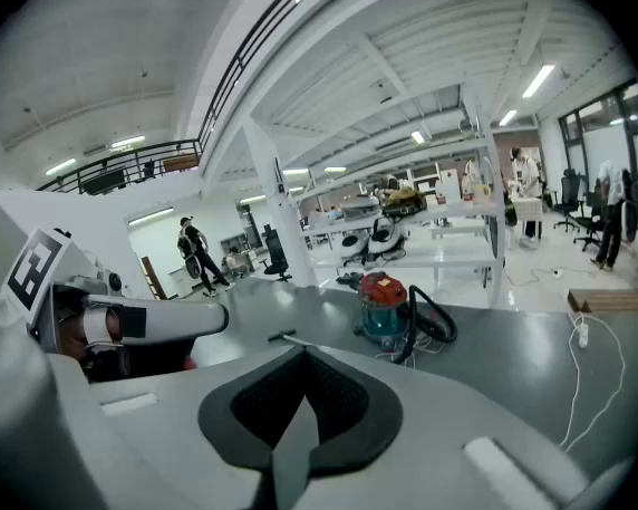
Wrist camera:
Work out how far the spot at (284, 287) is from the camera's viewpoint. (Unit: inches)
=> 101 inches.
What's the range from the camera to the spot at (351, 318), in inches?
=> 57 inches.
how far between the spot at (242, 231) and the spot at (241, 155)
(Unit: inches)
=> 97 inches.
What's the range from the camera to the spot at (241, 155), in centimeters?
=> 312 centimeters.
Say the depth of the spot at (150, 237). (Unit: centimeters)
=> 308 centimeters.
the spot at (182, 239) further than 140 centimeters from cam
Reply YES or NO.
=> YES.
